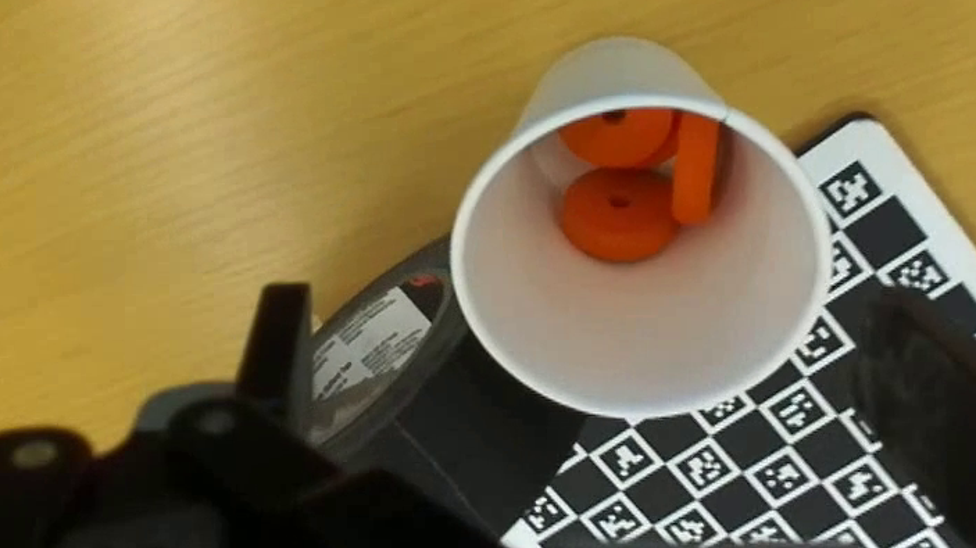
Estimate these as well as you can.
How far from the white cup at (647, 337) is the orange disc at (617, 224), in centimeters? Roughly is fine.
Best guess: 4 cm.
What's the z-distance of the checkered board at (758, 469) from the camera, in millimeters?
376 mm, roughly.
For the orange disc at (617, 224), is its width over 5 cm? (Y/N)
N.
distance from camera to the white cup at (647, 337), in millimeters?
Around 287 mm.
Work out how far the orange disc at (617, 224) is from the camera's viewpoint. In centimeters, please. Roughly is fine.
That's 32 cm.
